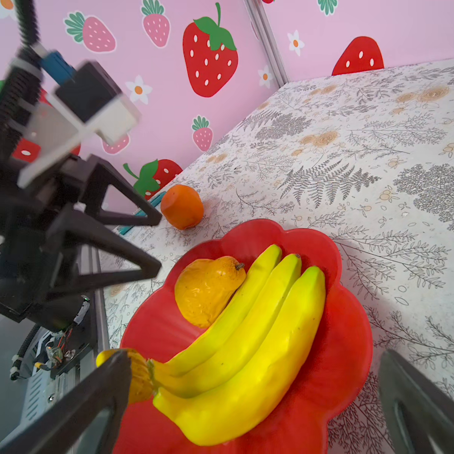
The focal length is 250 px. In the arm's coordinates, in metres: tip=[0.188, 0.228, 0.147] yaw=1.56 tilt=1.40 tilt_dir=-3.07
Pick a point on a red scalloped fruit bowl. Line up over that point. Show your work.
Red scalloped fruit bowl: pixel (325, 386)
Where the gripper would land: (321, 438)
Offset right in the image: about 0.003 m
Offset up in the image: about 0.032 m
Image right, in the arm's axes = (cos(yaw), sin(yaw)) = (cos(1.56), sin(1.56)) = (0.011, 1.000)
Image up, in the arm's axes = (-sin(yaw), cos(yaw)) = (-1.000, 0.011)
Move = offset right * image right + offset up * image up = 0.003 * (0.011, 1.000) + 0.032 * (-1.000, 0.011) = (-0.032, 0.003) m
Target = tip + move = (0.188, 0.228) + (-0.032, 0.003) = (0.156, 0.231) m
Distance to move = sqrt((-0.032)^2 + 0.003^2) = 0.032 m
Lined up before moving (within 0.02 m)? 0.032 >= 0.02, so no
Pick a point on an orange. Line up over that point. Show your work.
Orange: pixel (182, 207)
Where the gripper would land: (321, 438)
Offset right in the image: about -0.183 m
Offset up in the image: about 0.322 m
Image right, in the arm's axes = (cos(yaw), sin(yaw)) = (cos(1.56), sin(1.56)) = (0.011, 1.000)
Image up, in the arm's axes = (-sin(yaw), cos(yaw)) = (-1.000, 0.011)
Move = offset right * image right + offset up * image up = -0.183 * (0.011, 1.000) + 0.322 * (-1.000, 0.011) = (-0.324, -0.179) m
Target = tip + move = (0.188, 0.228) + (-0.324, -0.179) = (-0.136, 0.049) m
Distance to move = sqrt((-0.324)^2 + (-0.179)^2) = 0.370 m
Lined up before moving (within 0.02 m)? 0.370 >= 0.02, so no
